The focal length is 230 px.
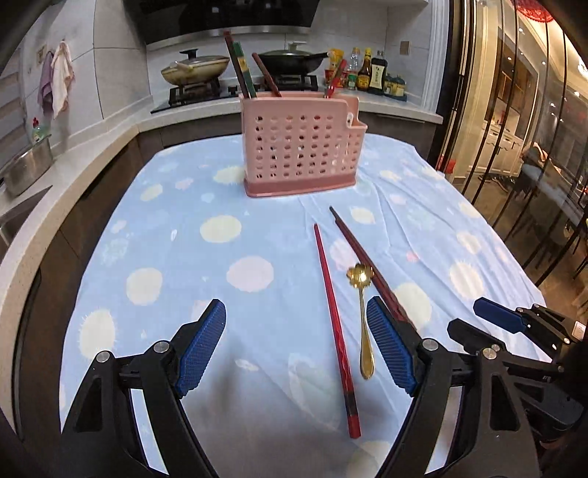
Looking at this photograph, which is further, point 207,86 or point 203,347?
point 207,86

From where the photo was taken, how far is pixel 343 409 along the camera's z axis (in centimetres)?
13.6

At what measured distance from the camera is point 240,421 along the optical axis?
0.414 feet

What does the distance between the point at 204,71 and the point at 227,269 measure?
0.88 meters

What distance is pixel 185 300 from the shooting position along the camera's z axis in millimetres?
199

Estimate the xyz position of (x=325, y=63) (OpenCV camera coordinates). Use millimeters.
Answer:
(185, -1028, 1028)

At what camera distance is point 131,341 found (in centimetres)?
15.9

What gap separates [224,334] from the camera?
179mm

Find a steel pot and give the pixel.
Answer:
[28, 166]

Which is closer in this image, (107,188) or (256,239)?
(256,239)

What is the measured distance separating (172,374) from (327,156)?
1.032ft

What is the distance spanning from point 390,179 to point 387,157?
112mm

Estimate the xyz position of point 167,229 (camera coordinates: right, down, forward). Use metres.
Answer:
(-0.170, -0.013, 0.269)

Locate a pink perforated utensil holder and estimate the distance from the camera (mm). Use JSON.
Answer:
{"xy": [300, 147], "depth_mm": 292}

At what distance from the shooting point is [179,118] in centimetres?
60.8

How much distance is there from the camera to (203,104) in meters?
0.64

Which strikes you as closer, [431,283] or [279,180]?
[431,283]

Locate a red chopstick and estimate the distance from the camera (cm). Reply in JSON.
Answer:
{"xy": [333, 320], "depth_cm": 19.4}

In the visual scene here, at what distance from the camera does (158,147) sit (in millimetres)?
660

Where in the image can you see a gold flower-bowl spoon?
(364, 316)

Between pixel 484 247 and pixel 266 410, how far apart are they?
0.38 metres
